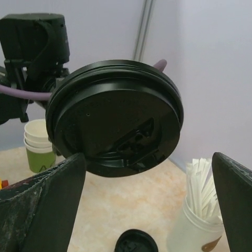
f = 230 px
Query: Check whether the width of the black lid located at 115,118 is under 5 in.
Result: Yes.
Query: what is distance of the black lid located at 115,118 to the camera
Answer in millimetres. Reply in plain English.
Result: The estimated depth of the black lid located at 115,118 from the camera is 131 mm.
